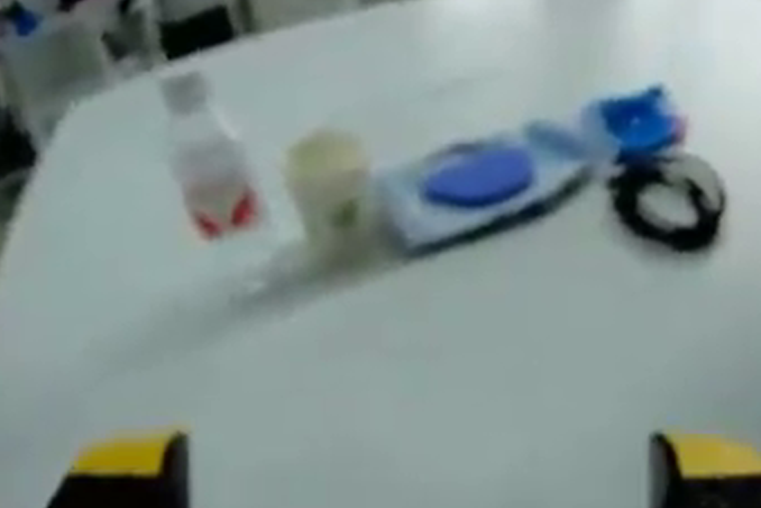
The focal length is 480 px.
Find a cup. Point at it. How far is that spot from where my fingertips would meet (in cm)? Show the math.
Where the fingertips would meet: pixel (405, 426), depth ≈ 12.4 cm
Cup: pixel (331, 176), depth ≈ 32.2 cm
Ahead = object depth − fingertip depth = 32.2 − 12.4 = 19.8 cm
Right of the fingertips ≈ -5.5 cm
Down from the fingertips ≈ -9.6 cm
Distance = √(ahead² + right² + down²) = √(19.8² + (-5.5)² + (-9.6)²) = 22.7 cm
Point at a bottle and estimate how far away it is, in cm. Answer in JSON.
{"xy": [209, 162], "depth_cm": 28.1}
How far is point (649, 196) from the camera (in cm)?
40.2
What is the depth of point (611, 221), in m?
0.379
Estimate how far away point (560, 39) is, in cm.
78.3
